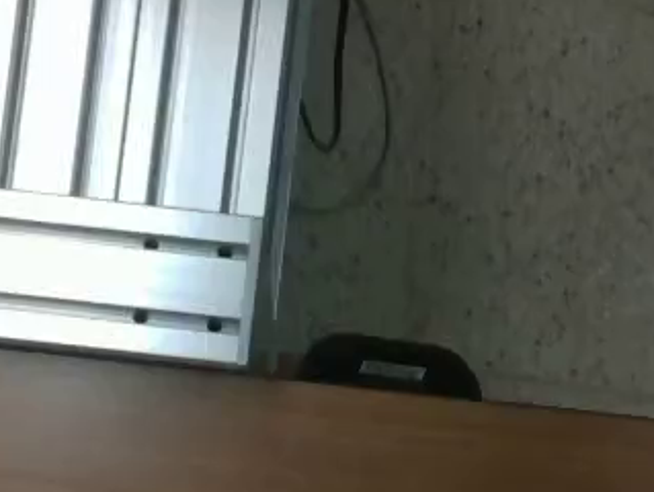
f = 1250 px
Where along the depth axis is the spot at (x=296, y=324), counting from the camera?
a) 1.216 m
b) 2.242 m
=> a)
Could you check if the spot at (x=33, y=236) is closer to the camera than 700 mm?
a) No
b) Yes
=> b)
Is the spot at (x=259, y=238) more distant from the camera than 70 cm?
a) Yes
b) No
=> b)
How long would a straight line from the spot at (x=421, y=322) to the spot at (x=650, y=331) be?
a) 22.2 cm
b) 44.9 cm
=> a)
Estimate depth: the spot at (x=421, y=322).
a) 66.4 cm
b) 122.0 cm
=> b)
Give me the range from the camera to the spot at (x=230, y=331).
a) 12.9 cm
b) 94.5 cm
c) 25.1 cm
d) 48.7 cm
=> d)
